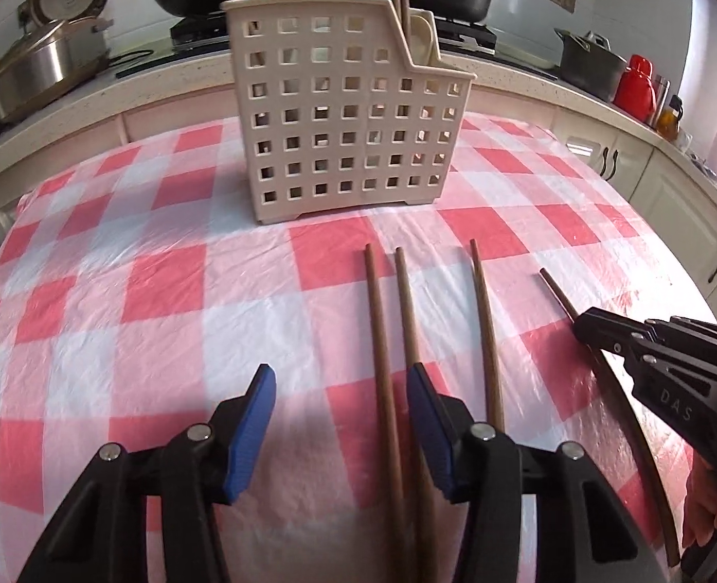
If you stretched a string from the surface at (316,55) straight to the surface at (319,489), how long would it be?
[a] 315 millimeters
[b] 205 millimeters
[b] 205 millimeters

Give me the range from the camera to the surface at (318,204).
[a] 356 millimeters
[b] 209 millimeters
[b] 209 millimeters

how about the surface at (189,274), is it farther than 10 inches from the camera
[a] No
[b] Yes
[a] No

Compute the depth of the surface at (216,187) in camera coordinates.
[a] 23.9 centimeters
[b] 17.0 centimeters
[a] 23.9 centimeters

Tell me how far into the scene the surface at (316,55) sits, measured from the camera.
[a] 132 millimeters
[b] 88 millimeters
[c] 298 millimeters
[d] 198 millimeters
[a] 132 millimeters

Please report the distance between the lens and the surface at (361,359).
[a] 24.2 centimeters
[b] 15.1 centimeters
[b] 15.1 centimeters

